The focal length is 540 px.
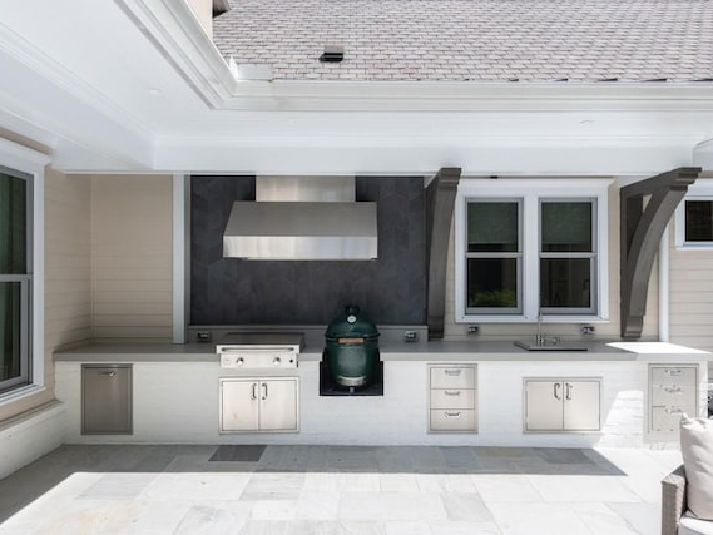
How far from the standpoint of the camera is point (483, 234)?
595cm

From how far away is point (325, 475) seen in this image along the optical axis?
4.36m

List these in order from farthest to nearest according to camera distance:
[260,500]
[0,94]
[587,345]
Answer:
1. [587,345]
2. [260,500]
3. [0,94]

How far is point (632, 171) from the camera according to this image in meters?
4.81

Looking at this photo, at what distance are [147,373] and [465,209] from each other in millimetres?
3612

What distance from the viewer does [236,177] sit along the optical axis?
5850mm

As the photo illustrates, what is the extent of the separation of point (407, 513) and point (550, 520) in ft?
3.07

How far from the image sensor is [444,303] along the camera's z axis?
222 inches

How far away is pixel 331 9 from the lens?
6.25 m

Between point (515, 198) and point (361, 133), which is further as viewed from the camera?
point (515, 198)

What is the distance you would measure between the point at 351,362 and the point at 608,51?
11.3 ft

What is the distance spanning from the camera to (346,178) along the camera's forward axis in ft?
18.1

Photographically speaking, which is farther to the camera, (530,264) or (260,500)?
(530,264)

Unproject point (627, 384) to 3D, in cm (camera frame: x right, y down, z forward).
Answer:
(251, 108, 499)

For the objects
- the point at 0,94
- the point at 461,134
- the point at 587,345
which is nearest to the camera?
the point at 0,94

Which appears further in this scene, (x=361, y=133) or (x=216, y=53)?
(x=361, y=133)

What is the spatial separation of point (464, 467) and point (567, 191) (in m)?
3.13

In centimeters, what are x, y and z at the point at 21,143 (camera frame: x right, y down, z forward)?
(-280, -104, 462)

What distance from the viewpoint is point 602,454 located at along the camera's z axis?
4.84m

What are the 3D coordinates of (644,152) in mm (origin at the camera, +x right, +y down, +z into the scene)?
(2553, -1021, 4765)

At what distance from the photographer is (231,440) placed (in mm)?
5090

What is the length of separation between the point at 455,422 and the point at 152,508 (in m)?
2.66

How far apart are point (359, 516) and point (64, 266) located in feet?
12.2
